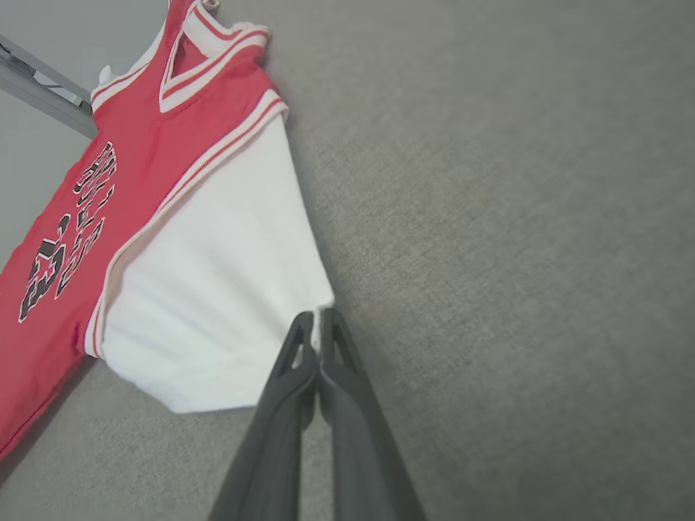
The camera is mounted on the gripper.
For the surface at (14, 158) and the surface at (220, 58), which is farther from the camera? -> The surface at (14, 158)
How much distance separates the camera from the surface at (515, 51), in cm? -> 12.0 cm
i need the depth for the surface at (156, 172)
Report lengths in cm. -> 19.9 cm
Relative to the camera, is the surface at (418, 357) nearer than the surface at (366, 208)? -> Yes
Camera-to-surface at (595, 377) range, in cm? -> 7.8 cm
